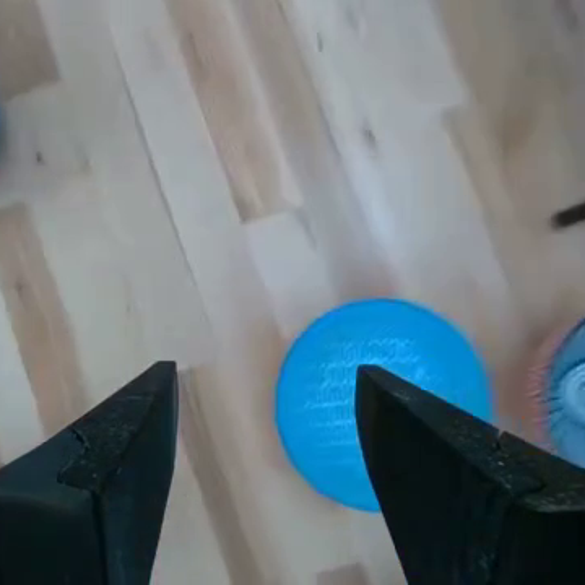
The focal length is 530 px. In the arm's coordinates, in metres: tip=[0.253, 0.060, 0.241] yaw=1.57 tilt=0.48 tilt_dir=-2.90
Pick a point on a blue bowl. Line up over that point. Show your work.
Blue bowl: at (324, 397)
Where the gripper would land: (283, 365)
Error right in the image ≈ 0.022 m
Error up in the image ≈ -0.018 m
Image right, in the arm's axes = (cos(yaw), sin(yaw)) = (cos(1.57), sin(1.57)) = (0.001, 1.000)
Image up, in the arm's axes = (-sin(yaw), cos(yaw)) = (-1.000, 0.001)
Move = error right × image right + error up × image up = 0.022 × (0.001, 1.000) + (-0.018) × (-1.000, 0.001) = (0.018, 0.022) m
Goal = tip + move = (0.253, 0.060) + (0.018, 0.022) = (0.271, 0.082) m
Length of the move = √(0.018² + 0.022²) = 0.028 m
Lined up already (within 0.02 m)? 0.028 ≥ 0.02, so no
